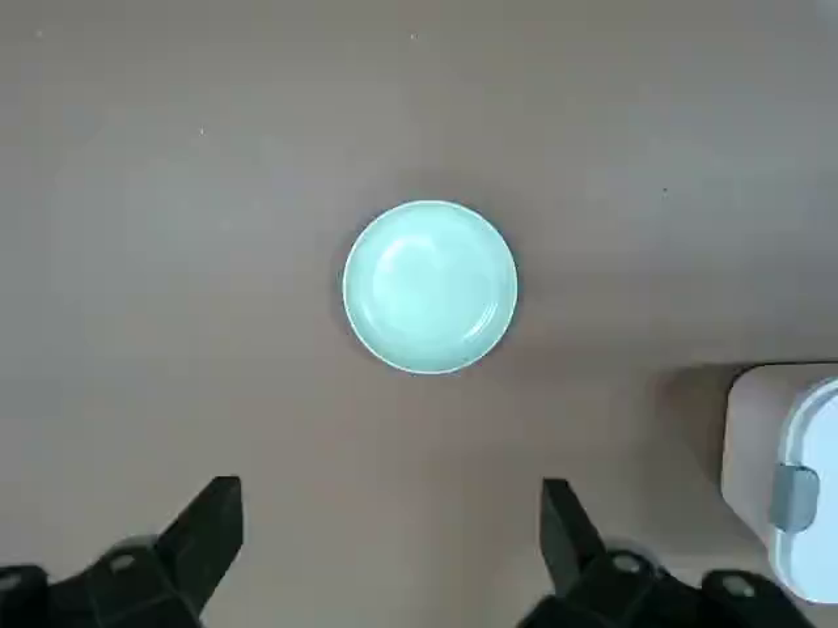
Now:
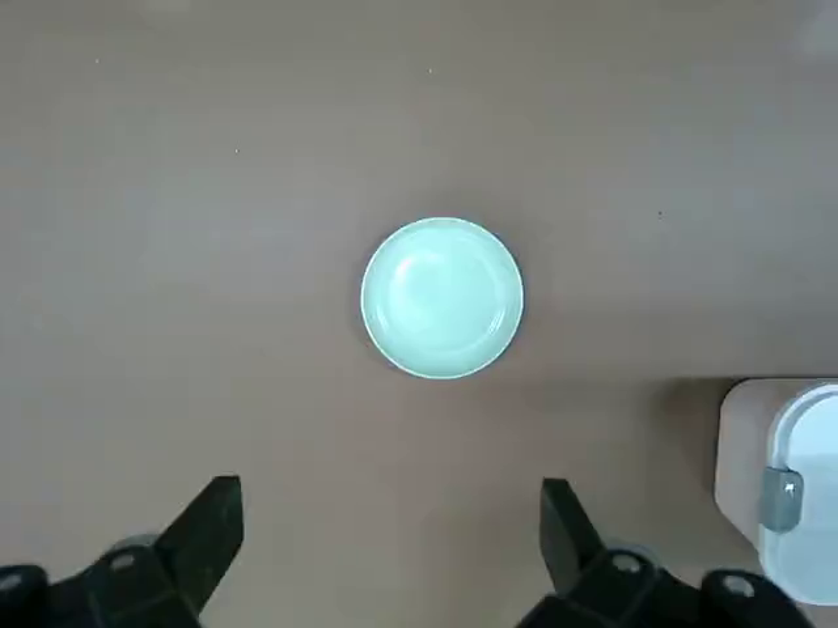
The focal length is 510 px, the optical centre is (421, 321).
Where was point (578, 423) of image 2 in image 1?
[577, 415]
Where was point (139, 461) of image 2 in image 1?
[117, 466]
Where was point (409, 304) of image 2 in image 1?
[395, 295]
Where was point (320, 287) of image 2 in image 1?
[299, 278]
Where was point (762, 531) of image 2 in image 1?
[773, 531]
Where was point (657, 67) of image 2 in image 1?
[663, 26]
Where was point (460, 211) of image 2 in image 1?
[448, 194]
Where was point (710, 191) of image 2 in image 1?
[719, 164]
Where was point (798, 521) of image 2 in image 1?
[812, 521]
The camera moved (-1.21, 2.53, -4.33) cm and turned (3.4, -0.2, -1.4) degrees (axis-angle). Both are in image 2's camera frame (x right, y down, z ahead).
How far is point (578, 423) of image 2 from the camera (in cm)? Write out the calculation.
In image 1: (577, 415)
Lens distortion: small
Corrected for the turn = (577, 415) rotated by (-3.4, 0.2, 1.4) degrees = (578, 451)
Shift in y = 451 − 423 = 28 px
Pixels from centre = 451 − 321 = 130 px
Depth = (focal length × move down − pixels from centre × move ahead) / shift = (510 × 2.53 − 130 × (-4.33)) / 28 = (1290.3 − (-562.9)) / 28 = 1853.2 / 28 = 66.2 cm
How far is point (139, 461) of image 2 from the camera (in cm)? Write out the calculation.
In image 1: (117, 466)
Lens distortion: small
Corrected for the turn = (117, 466) rotated by (-3.4, 0.2, 1.4) degrees = (110, 491)
Shift in y = 491 − 461 = 30 px
Pixels from centre = 491 − 321 = 170 px
Depth = (focal length × move down − pixels from centre × move ahead) / shift = (510 × 2.53 − 170 × (-4.33)) / 30 = (1290.3 − (-736.1)) / 30 = 2026.4 / 30 = 67.5 cm
